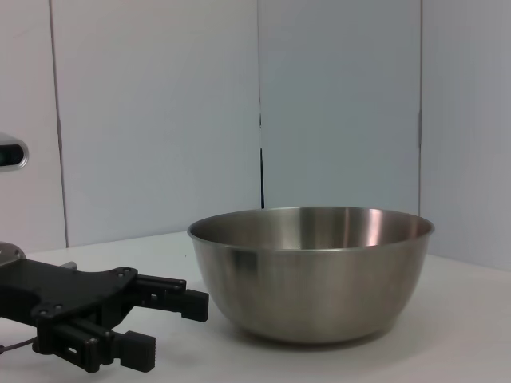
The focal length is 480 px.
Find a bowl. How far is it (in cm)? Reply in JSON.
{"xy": [313, 275], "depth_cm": 34.9}
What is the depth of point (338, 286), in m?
0.353
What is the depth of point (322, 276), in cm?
34.9
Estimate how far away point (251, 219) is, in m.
0.532
